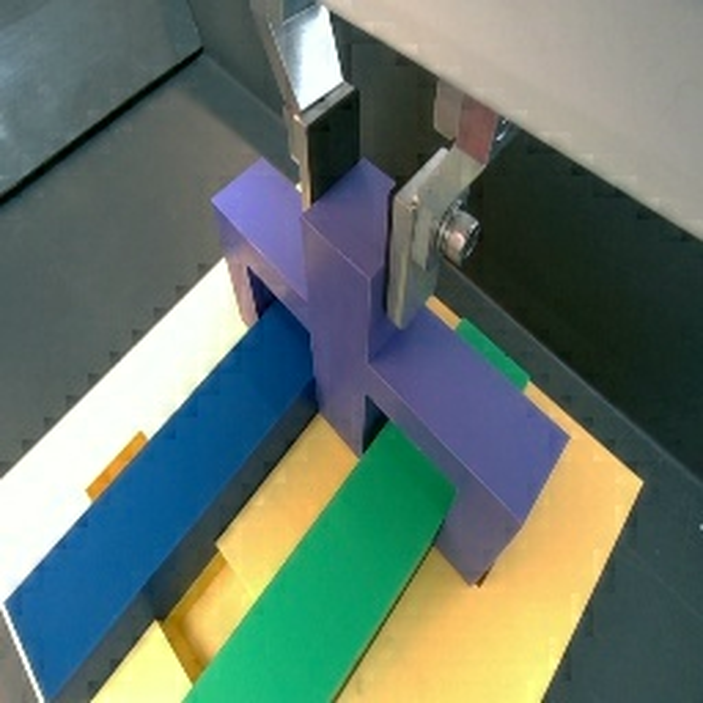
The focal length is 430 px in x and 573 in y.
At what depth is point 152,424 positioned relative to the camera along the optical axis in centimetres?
22.1

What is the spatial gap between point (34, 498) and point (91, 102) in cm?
30.2

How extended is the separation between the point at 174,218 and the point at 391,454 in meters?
0.258

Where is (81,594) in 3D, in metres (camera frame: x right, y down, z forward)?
(-0.102, 0.071, 0.164)

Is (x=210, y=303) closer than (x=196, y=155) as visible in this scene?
Yes

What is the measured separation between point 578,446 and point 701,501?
4.16 inches

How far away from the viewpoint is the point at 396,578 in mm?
161

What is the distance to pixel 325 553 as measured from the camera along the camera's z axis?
165 millimetres

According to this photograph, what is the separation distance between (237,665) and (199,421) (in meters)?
0.077

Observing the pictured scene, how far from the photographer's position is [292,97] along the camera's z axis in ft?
0.421

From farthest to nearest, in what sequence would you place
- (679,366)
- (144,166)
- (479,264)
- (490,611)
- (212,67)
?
1. (212,67)
2. (144,166)
3. (479,264)
4. (679,366)
5. (490,611)

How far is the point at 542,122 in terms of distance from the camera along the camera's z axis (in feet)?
0.224

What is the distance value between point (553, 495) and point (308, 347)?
0.125m

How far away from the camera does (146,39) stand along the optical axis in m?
0.410

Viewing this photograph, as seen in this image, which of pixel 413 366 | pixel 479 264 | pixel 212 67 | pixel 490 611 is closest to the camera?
pixel 413 366

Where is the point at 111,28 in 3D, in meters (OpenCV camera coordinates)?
(-0.217, -0.226, 0.396)

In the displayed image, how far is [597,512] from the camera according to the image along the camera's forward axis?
0.635 feet

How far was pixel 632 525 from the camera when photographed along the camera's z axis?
242 millimetres

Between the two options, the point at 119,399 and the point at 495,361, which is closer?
the point at 495,361

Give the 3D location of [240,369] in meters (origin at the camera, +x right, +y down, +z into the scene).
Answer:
(-0.048, 0.006, 0.200)

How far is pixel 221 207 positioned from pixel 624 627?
0.259m

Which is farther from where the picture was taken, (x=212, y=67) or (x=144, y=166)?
(x=212, y=67)

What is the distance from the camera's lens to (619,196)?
205mm
